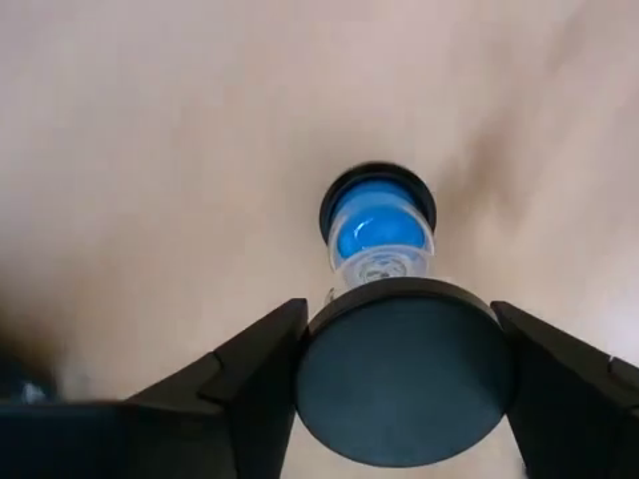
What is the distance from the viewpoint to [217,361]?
72 mm

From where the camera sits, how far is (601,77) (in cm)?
19.2

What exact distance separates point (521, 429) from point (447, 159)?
5.37 inches

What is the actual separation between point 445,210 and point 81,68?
168 mm

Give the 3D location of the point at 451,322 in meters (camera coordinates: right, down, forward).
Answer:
(0.026, 0.016, 0.082)

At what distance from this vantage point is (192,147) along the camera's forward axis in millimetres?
192

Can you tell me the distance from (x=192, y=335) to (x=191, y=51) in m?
0.125

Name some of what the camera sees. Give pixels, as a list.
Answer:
- small hourglass (382, 253)

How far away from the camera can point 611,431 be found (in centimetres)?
5.7

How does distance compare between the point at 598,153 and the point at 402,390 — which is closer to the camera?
the point at 402,390

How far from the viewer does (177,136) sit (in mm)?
191

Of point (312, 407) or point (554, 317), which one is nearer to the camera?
point (312, 407)

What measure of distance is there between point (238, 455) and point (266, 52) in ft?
0.546

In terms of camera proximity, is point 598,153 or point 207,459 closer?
point 207,459

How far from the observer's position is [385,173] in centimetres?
16.6

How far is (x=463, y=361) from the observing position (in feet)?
0.277

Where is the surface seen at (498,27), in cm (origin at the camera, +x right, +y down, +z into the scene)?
(8.1, -9.6, 18.8)

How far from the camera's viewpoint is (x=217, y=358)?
0.242ft
